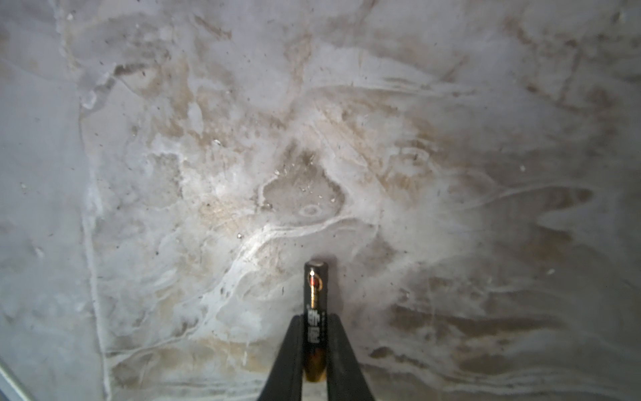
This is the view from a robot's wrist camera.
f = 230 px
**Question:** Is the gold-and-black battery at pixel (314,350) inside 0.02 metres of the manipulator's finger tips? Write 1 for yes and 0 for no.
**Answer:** 1

